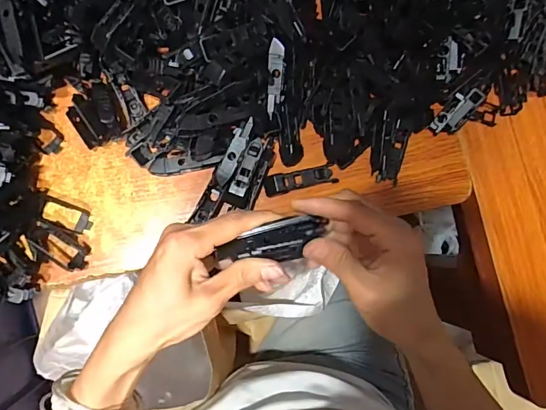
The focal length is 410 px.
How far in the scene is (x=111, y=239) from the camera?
1.201ft

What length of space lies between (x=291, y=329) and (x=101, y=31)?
37.2 centimetres

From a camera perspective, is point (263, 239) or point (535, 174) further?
point (535, 174)

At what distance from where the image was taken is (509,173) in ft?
1.332

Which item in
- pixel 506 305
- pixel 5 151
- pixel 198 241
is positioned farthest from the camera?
pixel 506 305

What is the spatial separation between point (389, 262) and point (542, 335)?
0.760 ft

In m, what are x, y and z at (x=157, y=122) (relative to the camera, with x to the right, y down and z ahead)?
(-0.098, -0.070, 0.348)

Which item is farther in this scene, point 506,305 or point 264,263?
point 506,305

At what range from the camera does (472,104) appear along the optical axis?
1.227ft

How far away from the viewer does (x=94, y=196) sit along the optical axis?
370 mm

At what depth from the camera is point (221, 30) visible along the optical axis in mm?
345

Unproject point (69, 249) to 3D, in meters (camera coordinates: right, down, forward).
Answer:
(-0.180, 0.039, 0.364)

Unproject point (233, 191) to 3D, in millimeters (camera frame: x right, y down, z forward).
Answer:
(-34, -12, 360)

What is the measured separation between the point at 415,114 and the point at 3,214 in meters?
0.364

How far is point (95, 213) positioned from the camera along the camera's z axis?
368mm

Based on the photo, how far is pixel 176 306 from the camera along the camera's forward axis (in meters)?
0.257

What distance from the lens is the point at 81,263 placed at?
35.8 centimetres

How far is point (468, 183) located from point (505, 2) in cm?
16.5

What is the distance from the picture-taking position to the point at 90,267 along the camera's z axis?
36.0cm

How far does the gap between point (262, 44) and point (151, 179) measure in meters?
0.153

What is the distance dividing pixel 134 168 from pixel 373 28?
0.246m

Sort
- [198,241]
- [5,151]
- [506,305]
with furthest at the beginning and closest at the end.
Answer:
[506,305] → [5,151] → [198,241]

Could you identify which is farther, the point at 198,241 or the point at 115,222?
the point at 115,222
